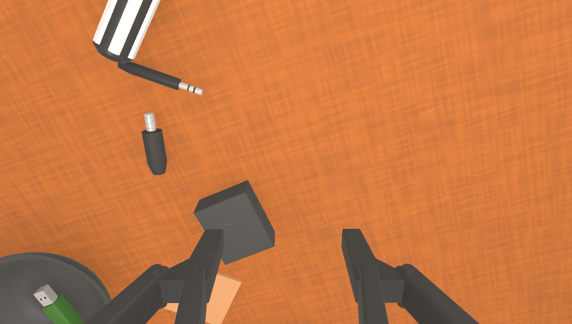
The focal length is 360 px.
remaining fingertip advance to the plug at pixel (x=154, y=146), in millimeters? 54 mm
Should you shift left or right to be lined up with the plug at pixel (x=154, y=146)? left
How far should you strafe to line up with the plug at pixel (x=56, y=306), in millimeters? left by 158 mm
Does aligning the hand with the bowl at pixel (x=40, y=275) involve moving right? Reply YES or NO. NO
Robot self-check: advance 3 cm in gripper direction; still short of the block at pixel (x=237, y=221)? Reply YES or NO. YES
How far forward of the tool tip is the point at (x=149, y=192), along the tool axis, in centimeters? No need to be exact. 7 cm
